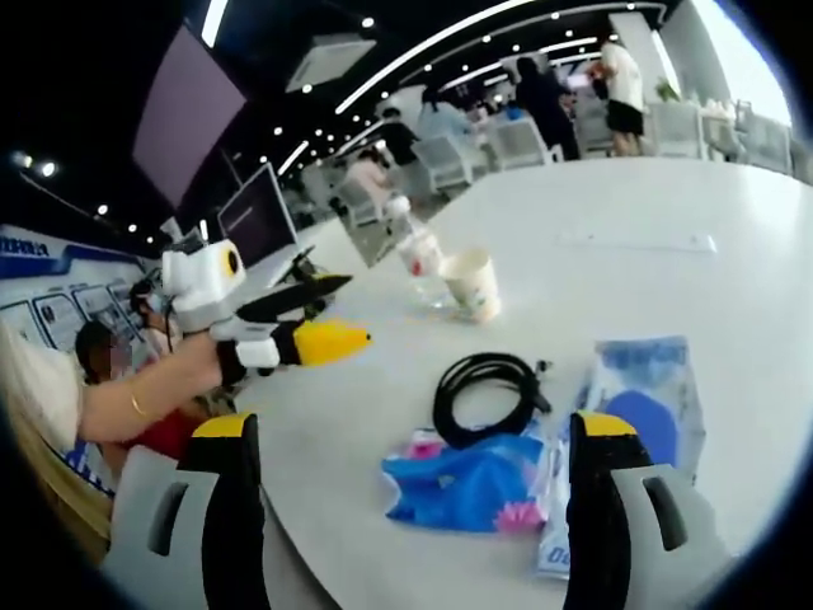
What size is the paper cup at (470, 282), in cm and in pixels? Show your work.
True size ≈ 9.4 cm
Opposite edges: (460, 252), (483, 320)
Size in the image = √((483 - 460)² + (320 - 252)²) = 72 px
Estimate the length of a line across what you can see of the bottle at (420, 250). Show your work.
True size ≈ 5.7 cm
Opposite edges: (401, 260), (438, 243)
Size in the image = √((438 - 401)² + (260 - 243)²) = 41 px
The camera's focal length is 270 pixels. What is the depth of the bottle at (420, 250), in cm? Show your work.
Distance = focal length · true size / size in the image = 270 · 5.7 / 41 = 37.5 cm
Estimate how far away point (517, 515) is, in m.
0.128
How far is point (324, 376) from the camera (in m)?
0.401
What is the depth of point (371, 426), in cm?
28.4
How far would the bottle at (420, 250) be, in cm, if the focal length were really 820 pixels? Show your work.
Distance = focal length · true size / size in the image = 820 · 5.7 / 41 = 114.0 cm
